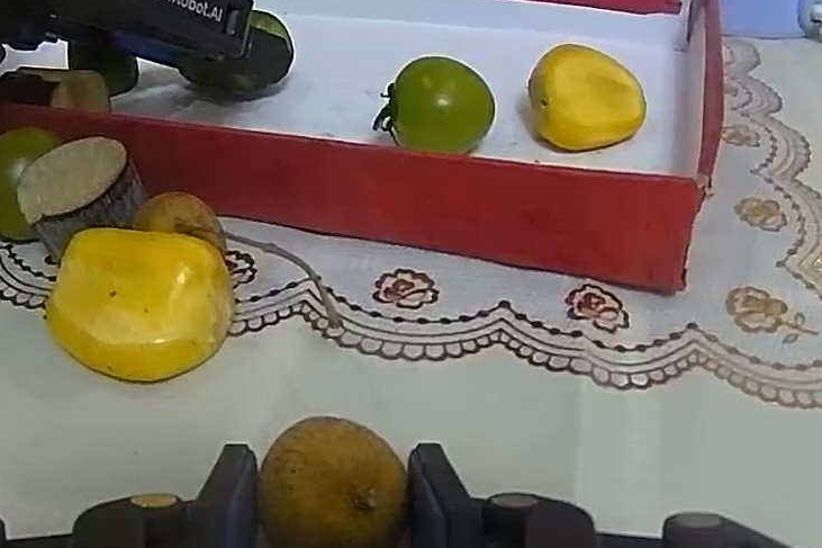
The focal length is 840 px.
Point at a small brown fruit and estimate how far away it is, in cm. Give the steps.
Location: (186, 217)
Edges: (144, 206), (221, 228)
Size in pixels = sqrt((221 - 144)^2 + (228 - 206)^2) = 80 px
True size ≈ 2.2 cm
Distance from the camera = focal length * true size / size in pixels = 840 * 2.2 / 80 = 23.1 cm
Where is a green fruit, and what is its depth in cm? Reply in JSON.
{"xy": [6, 178], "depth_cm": 24.6}
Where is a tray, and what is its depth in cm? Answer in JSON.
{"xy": [472, 212], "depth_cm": 22.4}
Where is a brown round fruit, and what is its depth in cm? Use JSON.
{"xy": [332, 510], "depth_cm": 12.7}
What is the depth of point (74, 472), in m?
0.179
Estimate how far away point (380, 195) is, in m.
0.231
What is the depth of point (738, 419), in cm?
17.9
